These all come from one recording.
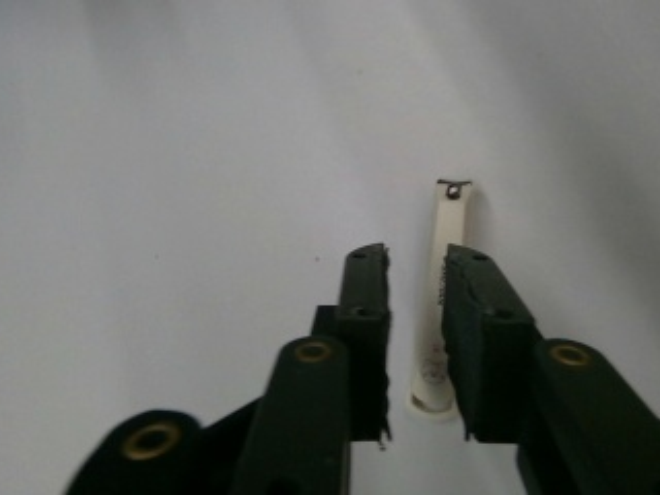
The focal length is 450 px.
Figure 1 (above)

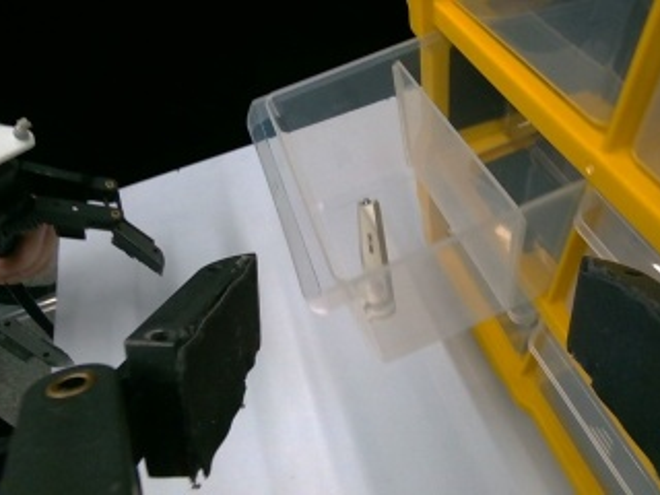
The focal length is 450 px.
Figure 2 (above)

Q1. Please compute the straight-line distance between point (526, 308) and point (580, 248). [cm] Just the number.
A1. 5.5

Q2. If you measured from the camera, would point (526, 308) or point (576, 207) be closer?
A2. point (576, 207)

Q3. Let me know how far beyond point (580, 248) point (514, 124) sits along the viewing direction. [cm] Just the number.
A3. 10.8

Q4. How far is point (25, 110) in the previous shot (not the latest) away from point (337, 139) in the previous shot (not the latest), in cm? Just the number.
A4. 15.0

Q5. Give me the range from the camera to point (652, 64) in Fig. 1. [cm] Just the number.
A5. 14.6

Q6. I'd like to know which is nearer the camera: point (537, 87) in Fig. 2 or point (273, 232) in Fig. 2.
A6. point (537, 87) in Fig. 2

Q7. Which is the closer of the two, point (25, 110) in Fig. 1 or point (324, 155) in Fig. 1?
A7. point (324, 155) in Fig. 1

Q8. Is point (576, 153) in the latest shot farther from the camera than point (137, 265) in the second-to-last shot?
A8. no

